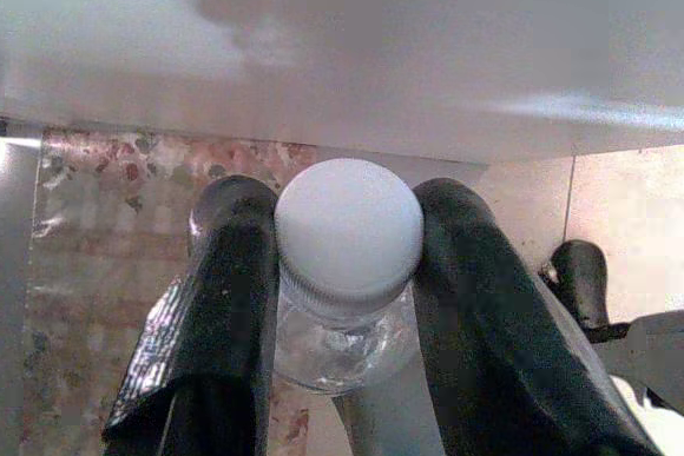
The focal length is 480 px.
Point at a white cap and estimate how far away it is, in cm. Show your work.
Pixel: (347, 215)
Edge pixels: (348, 159), (348, 317)
Size in pixels = 317 − 159 = 158 px
Actual size ≈ 3.0 cm
Depth = focal length × actual size / size in pixels = 480 × 3.0 / 158 = 9.1 cm
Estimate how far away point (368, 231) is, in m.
0.09
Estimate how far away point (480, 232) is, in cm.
7.3
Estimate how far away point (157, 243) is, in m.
0.66
